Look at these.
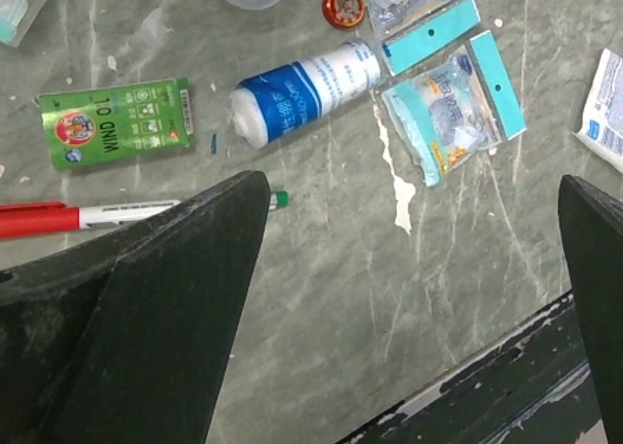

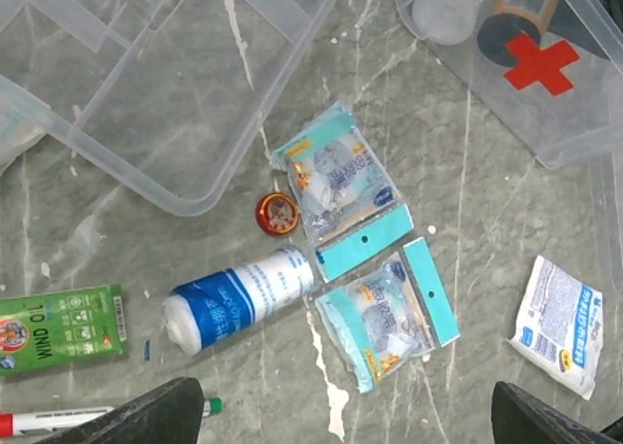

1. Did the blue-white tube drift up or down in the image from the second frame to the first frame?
up
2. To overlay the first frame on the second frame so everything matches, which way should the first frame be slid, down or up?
down
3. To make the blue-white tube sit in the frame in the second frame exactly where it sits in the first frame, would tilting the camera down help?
yes
